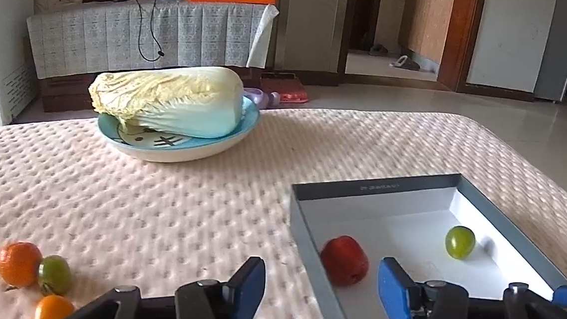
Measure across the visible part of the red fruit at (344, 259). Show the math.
True span ≈ 3.6 cm
Opposite edges: (336, 237), (354, 284)
Span in the image = √((354 − 336)² + (284 − 237)²) = 50 px
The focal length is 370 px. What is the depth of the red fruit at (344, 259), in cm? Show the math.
Distance = focal length × true span ÷ span in the image = 370 × 3.6 ÷ 50 = 26.6 cm
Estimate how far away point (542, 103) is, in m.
2.914
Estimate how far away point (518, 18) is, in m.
2.379
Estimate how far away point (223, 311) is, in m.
0.100
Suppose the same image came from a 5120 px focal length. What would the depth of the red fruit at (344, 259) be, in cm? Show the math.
Distance = focal length × true span ÷ span in the image = 5120 × 3.6 ÷ 50 = 368.6 cm
